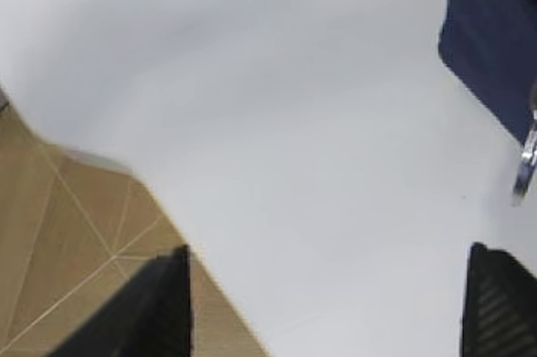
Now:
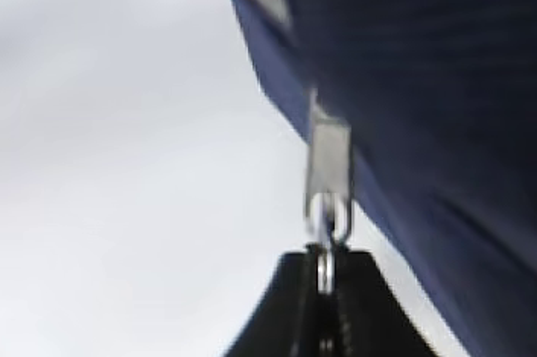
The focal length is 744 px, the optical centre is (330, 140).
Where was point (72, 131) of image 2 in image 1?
[264, 94]
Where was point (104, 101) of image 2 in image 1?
[289, 70]
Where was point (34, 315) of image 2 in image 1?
[243, 233]
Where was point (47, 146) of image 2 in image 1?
[245, 105]
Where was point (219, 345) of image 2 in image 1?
[401, 256]
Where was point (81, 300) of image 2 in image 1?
[282, 221]
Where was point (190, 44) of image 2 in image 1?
[360, 27]
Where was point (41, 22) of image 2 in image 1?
[231, 10]
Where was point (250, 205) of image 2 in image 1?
[420, 150]
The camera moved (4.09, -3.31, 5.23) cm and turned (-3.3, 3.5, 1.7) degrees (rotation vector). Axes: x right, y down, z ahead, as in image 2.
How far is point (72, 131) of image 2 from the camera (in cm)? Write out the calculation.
Match in image 1: (264, 94)
Lens distortion: small
Corrected for the turn = (264, 94) rotated by (3.3, -3.5, -1.7) degrees = (215, 53)
Shift in x = 215 - 72 = 143 px
Pixels from centre = 215 - 330 = -115 px
Depth = (focal length * move right - pixels from centre * move ahead) / shift = (744 * 4.09 - (-115) * 5.23) / 143 = (3042.96 - (-601.45)) / 143 = 3644.41 / 143 = 25.5 cm
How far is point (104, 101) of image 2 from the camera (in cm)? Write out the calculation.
Match in image 1: (289, 70)
Lens distortion: small
Corrected for the turn = (289, 70) rotated by (3.3, -3.5, -1.7) degrees = (240, 28)
Shift in x = 240 - 104 = 136 px
Pixels from centre = 240 - 330 = -90 px
Depth = (focal length * move right - pixels from centre * move ahead) / shift = (744 * 4.09 - (-90) * 5.23) / 136 = (3042.96 - (-470.7)) / 136 = 3513.66 / 136 = 25.8 cm
